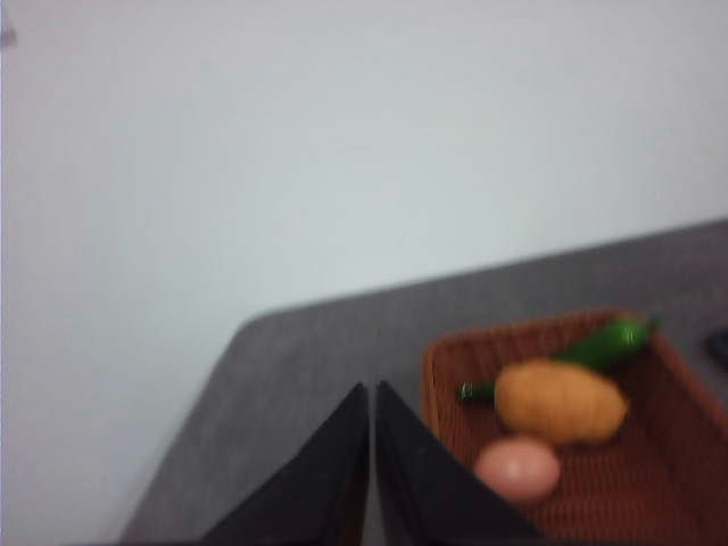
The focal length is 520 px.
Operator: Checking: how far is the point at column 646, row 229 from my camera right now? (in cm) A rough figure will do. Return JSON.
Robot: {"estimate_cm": 76}
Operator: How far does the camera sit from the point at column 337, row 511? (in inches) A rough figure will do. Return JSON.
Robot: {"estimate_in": 3}
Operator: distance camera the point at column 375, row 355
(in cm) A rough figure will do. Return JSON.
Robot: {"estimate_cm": 62}
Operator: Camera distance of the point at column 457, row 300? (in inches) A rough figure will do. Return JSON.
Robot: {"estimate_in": 28}
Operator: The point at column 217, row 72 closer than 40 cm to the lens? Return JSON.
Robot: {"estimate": false}
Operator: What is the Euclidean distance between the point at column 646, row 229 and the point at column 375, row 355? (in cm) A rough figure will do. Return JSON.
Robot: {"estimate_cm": 45}
